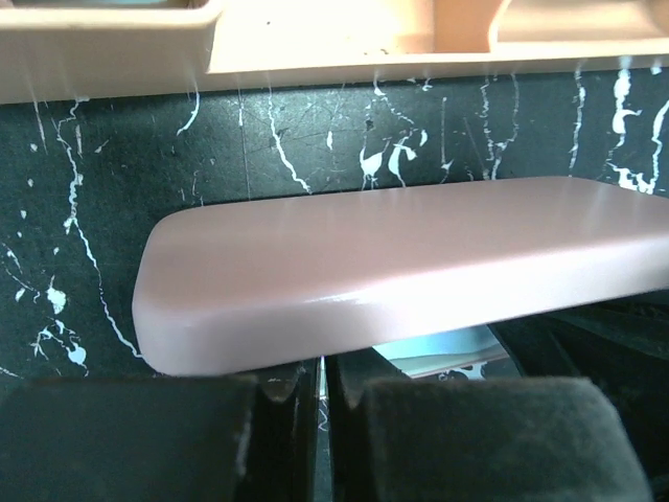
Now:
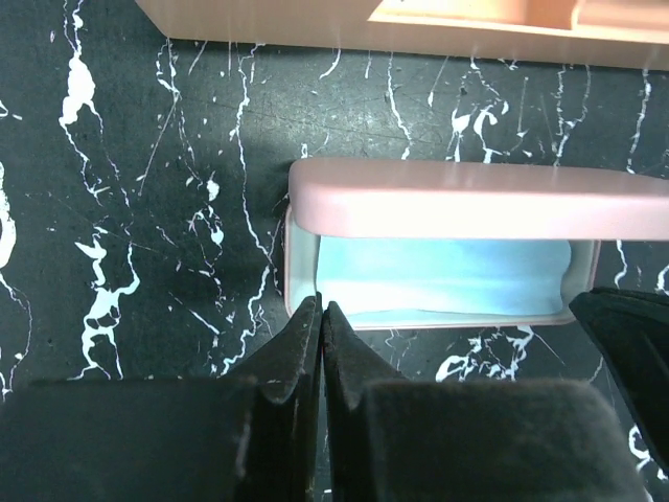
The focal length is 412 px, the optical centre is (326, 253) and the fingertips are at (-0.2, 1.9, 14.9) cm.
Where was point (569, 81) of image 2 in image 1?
[494, 95]
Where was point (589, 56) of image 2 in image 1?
[514, 68]
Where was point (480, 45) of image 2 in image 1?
[382, 70]
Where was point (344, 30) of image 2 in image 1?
[198, 72]
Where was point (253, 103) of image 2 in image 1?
[89, 180]
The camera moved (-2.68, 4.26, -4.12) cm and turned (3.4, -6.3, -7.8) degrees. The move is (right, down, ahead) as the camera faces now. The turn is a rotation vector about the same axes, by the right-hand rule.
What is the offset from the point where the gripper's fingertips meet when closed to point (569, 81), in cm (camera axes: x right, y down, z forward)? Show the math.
In image 1: (494, 95)
Lens distortion: small
Corrected for the turn = (494, 95) rotated by (-3.4, 6.3, 7.8) degrees = (565, 143)
Shift in y = 143 − 81 = 62 px
Pixels from centre = 143 − 253 = -110 px
Depth = (focal length × move down − pixels from centre × move ahead) / shift = (412 × 4.26 − (-110) × (-4.12)) / 62 = (1755.12 − 453.2) / 62 = 1301.92 / 62 = 21.0 cm
Right of the camera ≈ 12.5 cm
Down from the camera ≈ -9.0 cm
From the fingertips = (right, down, depth) − fingertips = (12.5, -9.0, 21.0) − (-0.2, 1.9, 14.9) = (12.7, -10.9, 6.1) cm
Would closing now pinch that exact spot? no
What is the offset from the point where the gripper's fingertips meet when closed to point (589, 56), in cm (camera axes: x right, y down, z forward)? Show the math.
In image 1: (514, 68)
Lens distortion: small
Corrected for the turn = (514, 68) rotated by (-3.4, 6.3, 7.8) degrees = (590, 117)
Shift in y = 117 − 56 = 61 px
Pixels from centre = 117 − 253 = -136 px
Depth = (focal length × move down − pixels from centre × move ahead) / shift = (412 × 4.26 − (-136) × (-4.12)) / 61 = (1755.12 − 560.32) / 61 = 1194.8 / 61 = 19.6 cm
Right of the camera ≈ 12.7 cm
Down from the camera ≈ -9.6 cm
From the fingertips = (right, down, depth) − fingertips = (12.7, -9.6, 19.6) − (-0.2, 1.9, 14.9) = (12.9, -11.5, 4.7) cm
Would closing now pinch that exact spot? no
